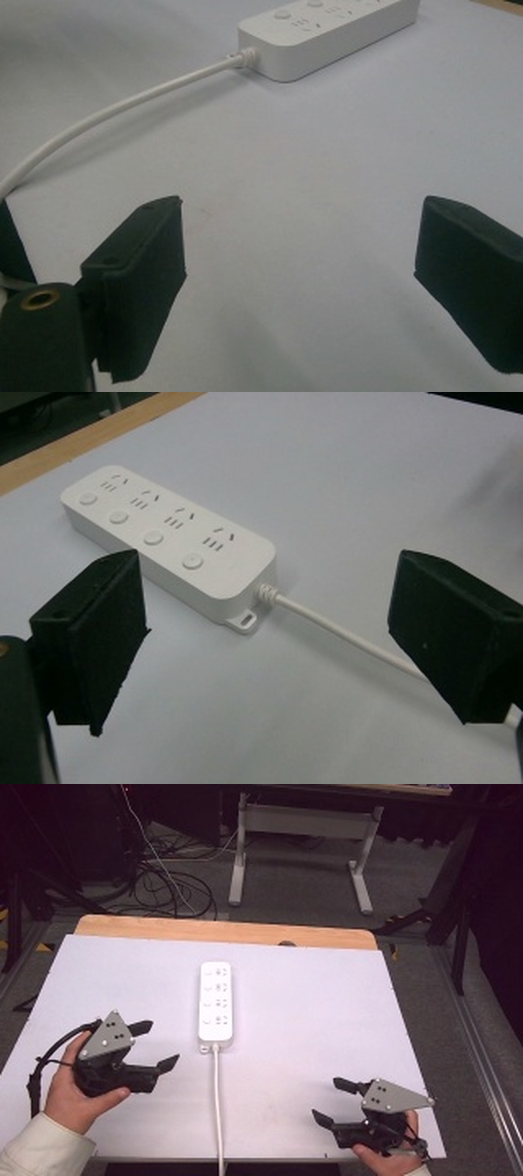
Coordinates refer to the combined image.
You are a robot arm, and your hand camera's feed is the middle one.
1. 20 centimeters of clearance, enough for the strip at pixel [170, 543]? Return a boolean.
true
